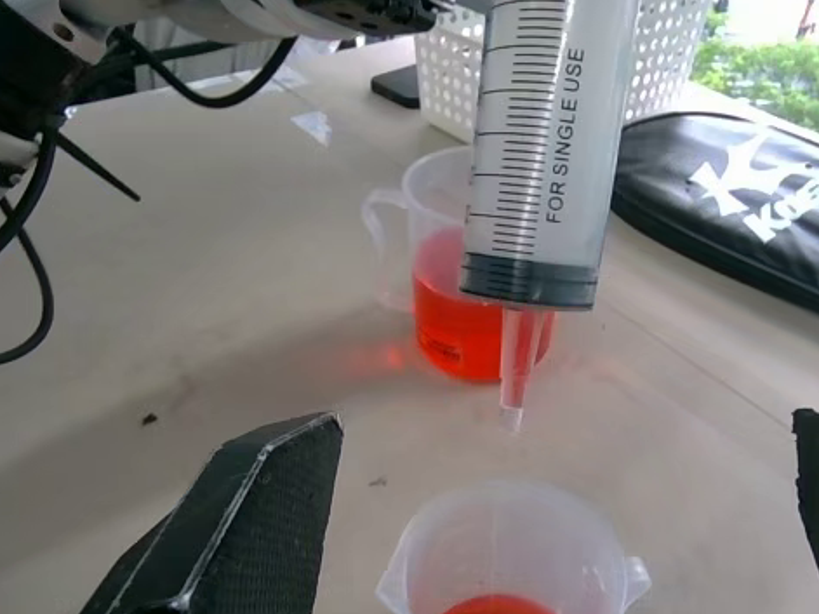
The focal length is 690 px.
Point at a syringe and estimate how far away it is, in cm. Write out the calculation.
Position in the image: (555, 73)
Endpoints: (472, 192), (607, 207)
Span in pixels = √((607 - 472)² + (207 - 192)²) = 136 px
Real span ≈ 4.1 cm
Depth = focal length × real span / span in pixels = 690 × 4.1 / 136 = 20.8 cm
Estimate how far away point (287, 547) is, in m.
0.079
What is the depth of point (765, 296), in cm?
44.6
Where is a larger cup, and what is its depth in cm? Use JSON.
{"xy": [574, 567], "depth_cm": 24.8}
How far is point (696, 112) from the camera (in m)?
0.583
